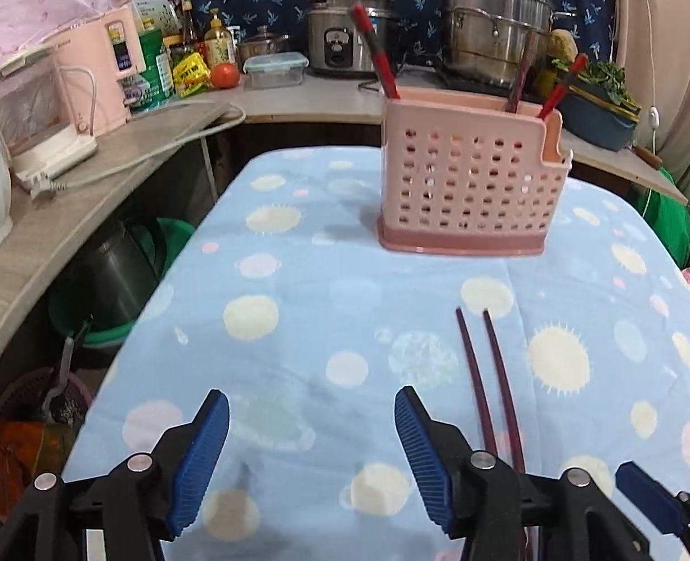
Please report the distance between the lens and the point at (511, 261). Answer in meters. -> I'd say 0.325 m.
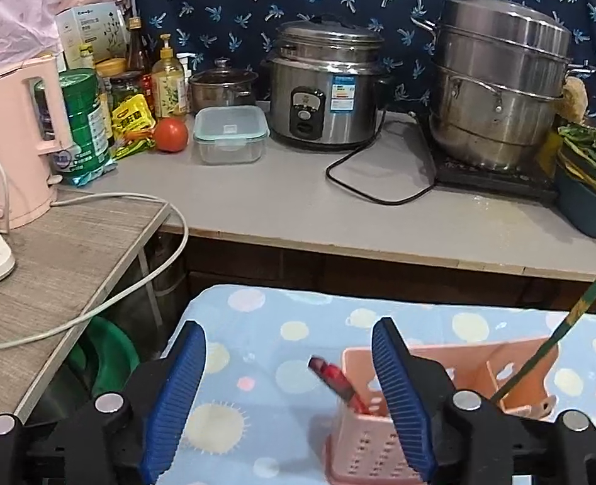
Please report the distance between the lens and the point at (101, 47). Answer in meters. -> I'd say 0.836 m.
